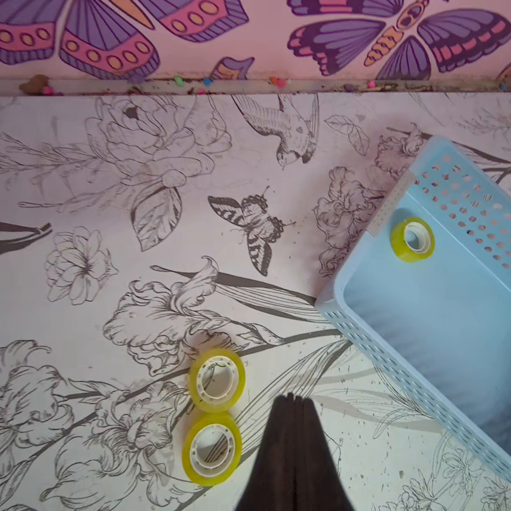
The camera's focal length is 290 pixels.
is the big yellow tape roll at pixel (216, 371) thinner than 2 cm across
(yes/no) No.
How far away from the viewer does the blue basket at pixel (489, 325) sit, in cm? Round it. 35
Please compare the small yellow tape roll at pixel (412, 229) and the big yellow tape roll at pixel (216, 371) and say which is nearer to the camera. big yellow tape roll
